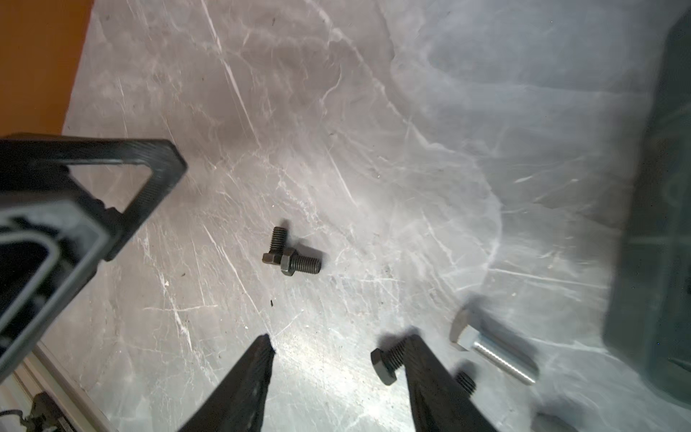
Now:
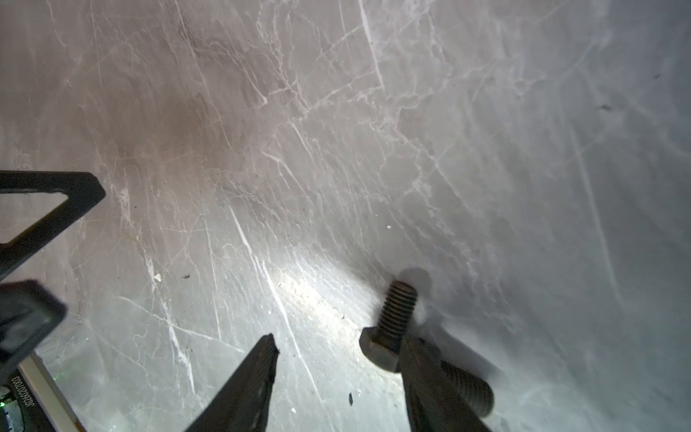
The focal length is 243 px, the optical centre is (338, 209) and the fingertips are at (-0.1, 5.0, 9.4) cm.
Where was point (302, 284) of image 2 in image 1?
[241, 251]
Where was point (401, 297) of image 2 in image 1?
[279, 233]
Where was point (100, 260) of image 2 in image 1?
[130, 290]
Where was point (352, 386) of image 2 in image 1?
[271, 295]
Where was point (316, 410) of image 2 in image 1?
[257, 320]
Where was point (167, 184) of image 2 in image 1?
[170, 225]
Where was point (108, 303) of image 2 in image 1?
[135, 317]
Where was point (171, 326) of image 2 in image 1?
[176, 312]
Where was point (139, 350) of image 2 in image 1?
[156, 340]
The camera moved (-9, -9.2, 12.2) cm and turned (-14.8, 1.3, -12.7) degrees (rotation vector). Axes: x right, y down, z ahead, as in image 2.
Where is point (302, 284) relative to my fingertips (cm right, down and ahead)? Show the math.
Match in image 1: (241, 251)
Lens distortion: small
Corrected for the turn = (241, 251) rotated by (14.8, -1.3, 12.7) degrees = (235, 165)
Parallax in y = 165 − 284 = -119 px
Pixels from centre = 165 − 209 = -44 px
Depth = (focal length × move down − pixels from centre × move ahead) ÷ parallax = (243 × (-9.2) − (-44) × 12.2) ÷ (-119) = (-2235.6 − (-536.8)) ÷ (-119) = -1698.8 ÷ (-119) = 14.3 cm
Right of the camera ≈ -2.1 cm
Down from the camera ≈ 4.2 cm
Offset = (right, down, depth) − fingertips = (-2.1, 4.2, 14.3) − (-0.1, 5.0, 9.4) = (-2.0, -0.8, 4.9) cm
Would the fingertips close on that exact spot? no
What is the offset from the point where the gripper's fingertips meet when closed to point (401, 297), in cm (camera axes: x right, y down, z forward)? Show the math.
Match in image 1: (279, 233)
Lens distortion: small
Corrected for the turn = (279, 233) rotated by (14.8, -1.3, 12.7) degrees = (275, 156)
Parallax in y = 156 − 297 = -141 px
Pixels from centre = 156 − 209 = -53 px
Depth = (focal length × move down − pixels from centre × move ahead) ÷ parallax = (243 × (-9.2) − (-53) × 12.2) ÷ (-141) = (-2235.6 − (-646.6)) ÷ (-141) = -1589 ÷ (-141) = 11.3 cm
Right of the camera ≈ 3.0 cm
Down from the camera ≈ 3.8 cm
Offset = (right, down, depth) − fingertips = (3.0, 3.8, 11.3) − (-0.1, 5.0, 9.4) = (3.1, -1.2, 1.9) cm
Would the fingertips close on that exact spot? no
